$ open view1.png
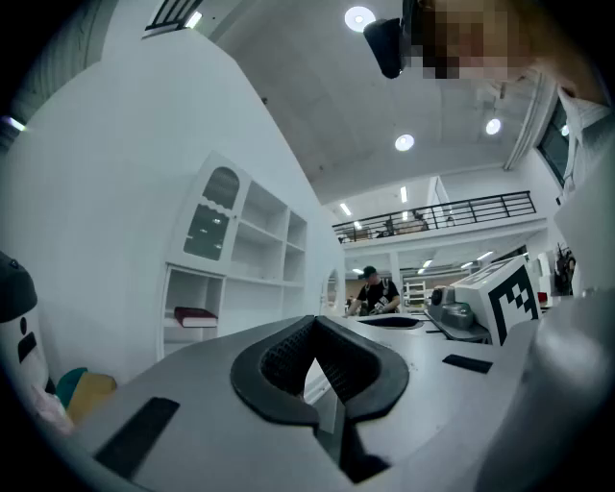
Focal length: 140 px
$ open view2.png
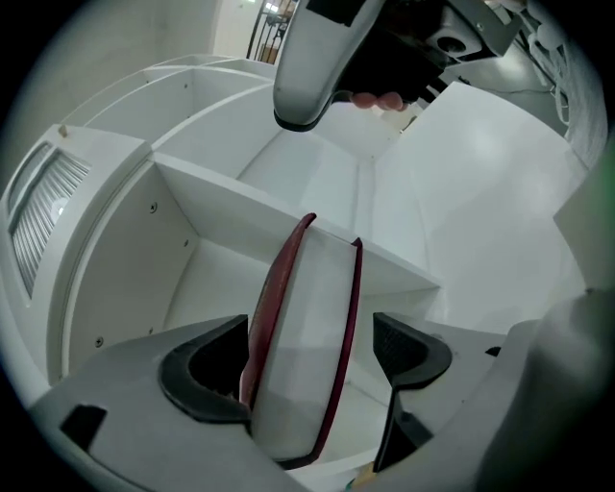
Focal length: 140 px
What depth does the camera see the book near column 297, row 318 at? 7.4 centimetres
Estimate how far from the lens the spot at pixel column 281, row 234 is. 18.4 centimetres
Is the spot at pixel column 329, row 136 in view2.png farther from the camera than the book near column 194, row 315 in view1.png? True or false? True
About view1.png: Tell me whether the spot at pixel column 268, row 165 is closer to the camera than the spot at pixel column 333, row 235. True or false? True
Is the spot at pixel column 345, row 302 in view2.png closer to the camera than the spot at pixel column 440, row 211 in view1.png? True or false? True
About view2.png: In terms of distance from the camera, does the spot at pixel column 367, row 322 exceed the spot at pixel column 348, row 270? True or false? True
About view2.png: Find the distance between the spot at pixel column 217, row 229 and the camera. 22.4 centimetres
